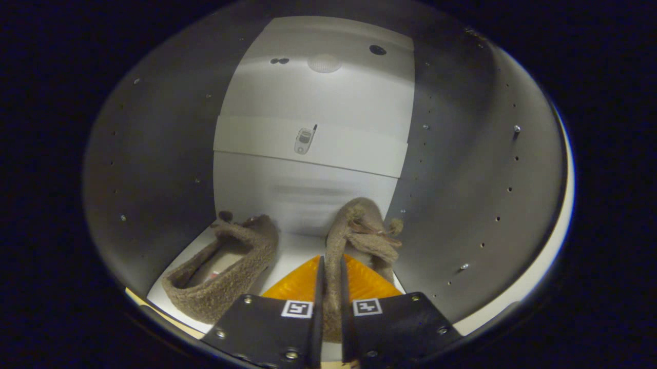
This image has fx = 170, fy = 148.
**Straight-line distance, the shoe cabinet at pixel <313, 143> to the point at <432, 265>? I need it in cm.**
26.2 cm.

**How far are the white cabinet floor at pixel <295, 251> and the point at <433, 223> from each other? I need it in cm.**
21.5 cm.

**Judging by depth only, is the point at <257, 300> nearer to the viewer than the white cabinet floor at pixel <295, 251>?**
Yes.

**Estimate the camera's range to the shoe cabinet at pixel <313, 143>. I need it in cm.**
25.6 cm.

**The point at <270, 253> — depth? I need it in cm.**
19.3 cm.

**What's the distance to the point at <433, 223> from the camera position? I need it in cm.**
17.8 cm.

**Estimate the distance that separates the point at <279, 127> and the point at <270, 253>. I need it in cm.**
21.6 cm.

**Measure how far the point at <351, 81> and the point at <257, 300> are from each other. I need it in cm.**
33.8 cm.

